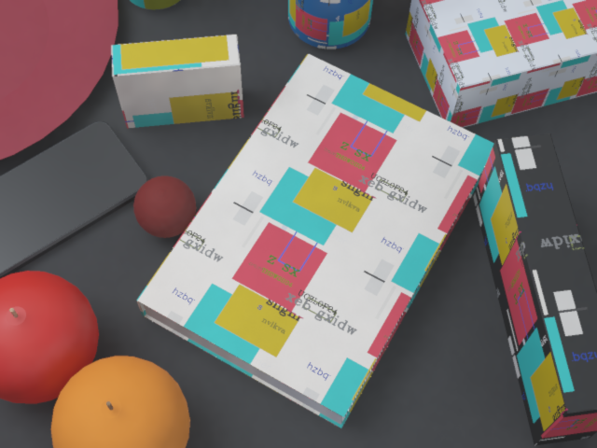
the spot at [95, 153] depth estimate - 70.3 centimetres
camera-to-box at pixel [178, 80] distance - 67.4 centimetres
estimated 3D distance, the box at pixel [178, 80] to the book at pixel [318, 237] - 14.7 centimetres
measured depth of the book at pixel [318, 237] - 65.3 centimetres
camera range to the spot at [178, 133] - 72.1 centimetres
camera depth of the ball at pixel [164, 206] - 64.9 centimetres
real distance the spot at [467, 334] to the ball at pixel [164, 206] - 22.2 centimetres
